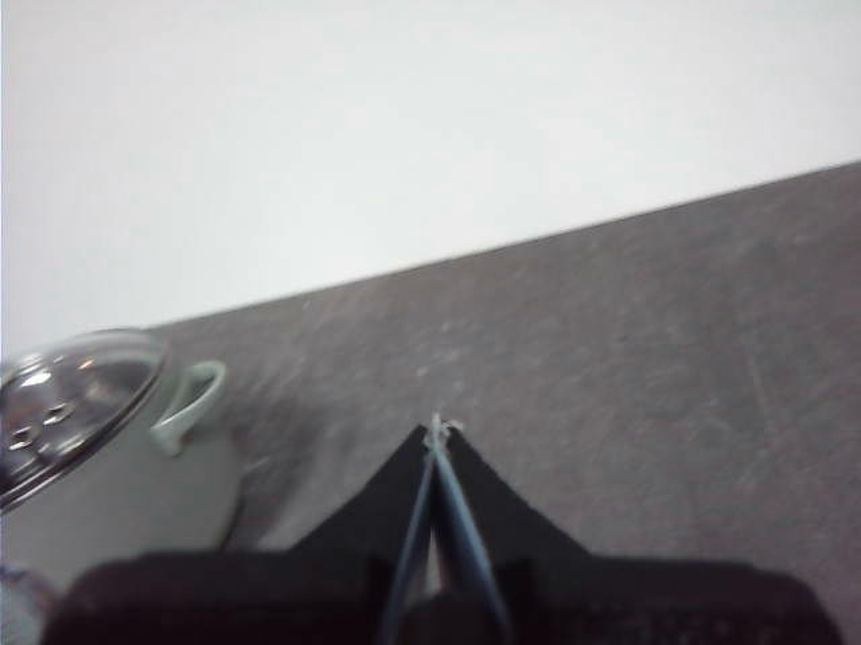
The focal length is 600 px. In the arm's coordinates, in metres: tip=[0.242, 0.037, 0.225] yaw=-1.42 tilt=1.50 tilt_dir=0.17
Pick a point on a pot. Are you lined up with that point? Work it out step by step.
Pot: pixel (121, 499)
Where the gripper would land, going straight down: below the picture
Offset right in the picture ≈ -0.215 m
Offset up in the picture ≈ 0.159 m
Picture right, in the arm's axes = (cos(yaw), sin(yaw)) = (cos(-1.42), sin(-1.42)) = (0.150, -0.989)
Picture up, in the arm's axes = (-sin(yaw), cos(yaw)) = (0.989, 0.150)
Move = offset right × picture right + offset up × picture up = -0.215 × (0.150, -0.989) + 0.159 × (0.989, 0.150) = (0.125, 0.236) m
New position = tip + move = (0.242, 0.037) + (0.125, 0.236) = (0.367, 0.273) m
Length of the move = √(0.125² + 0.236²) = 0.267 m
Lined up (within 0.02 m)? 0.267 ≥ 0.02, so no
